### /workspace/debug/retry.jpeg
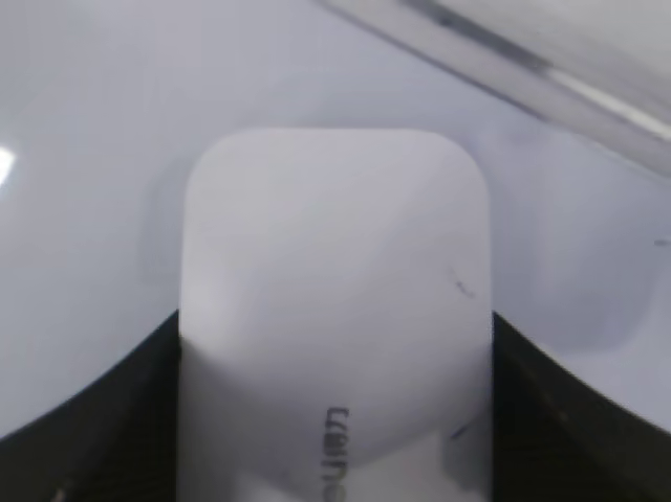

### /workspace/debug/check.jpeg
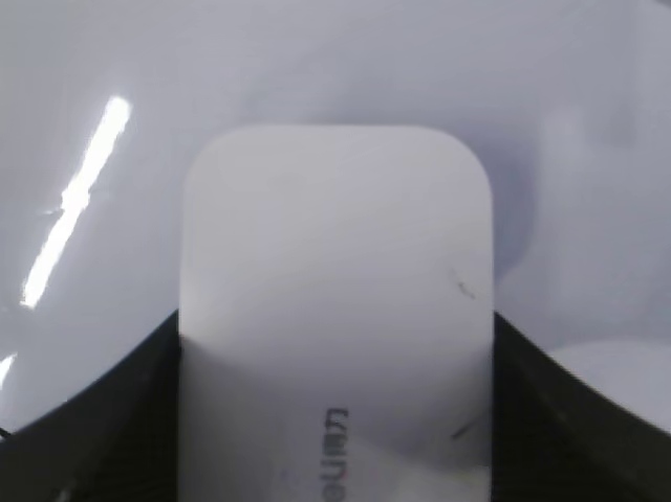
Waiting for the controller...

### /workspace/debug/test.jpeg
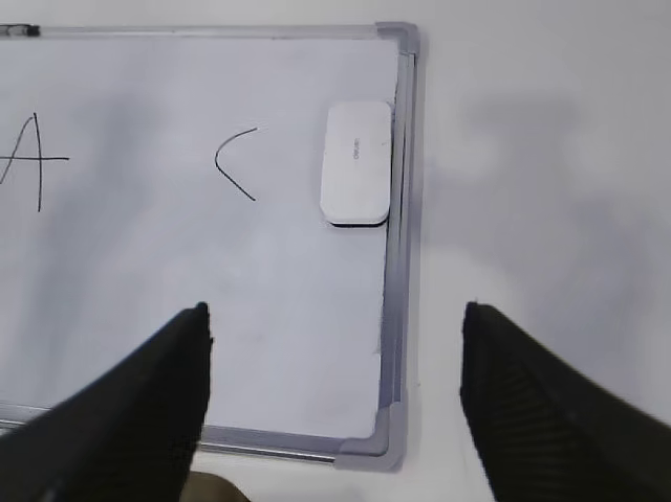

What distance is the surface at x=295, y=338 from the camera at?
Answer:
~42.5 cm
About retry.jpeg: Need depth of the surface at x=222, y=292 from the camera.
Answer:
~9.9 cm
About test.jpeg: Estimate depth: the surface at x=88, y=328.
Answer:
~44.8 cm
